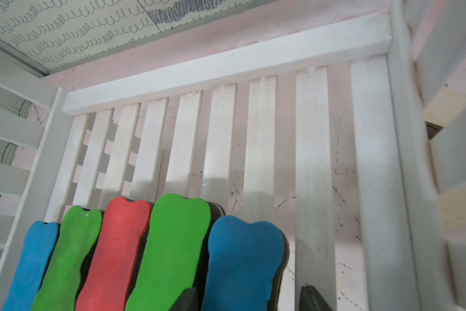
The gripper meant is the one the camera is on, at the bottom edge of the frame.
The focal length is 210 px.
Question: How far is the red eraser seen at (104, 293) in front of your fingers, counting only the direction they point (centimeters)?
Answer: About 1.5 centimeters.

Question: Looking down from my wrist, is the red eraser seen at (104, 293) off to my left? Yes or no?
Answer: yes

